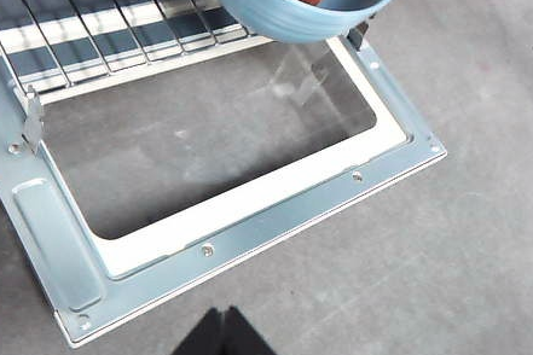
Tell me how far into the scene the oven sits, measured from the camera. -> about 0.370 m
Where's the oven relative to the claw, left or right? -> left
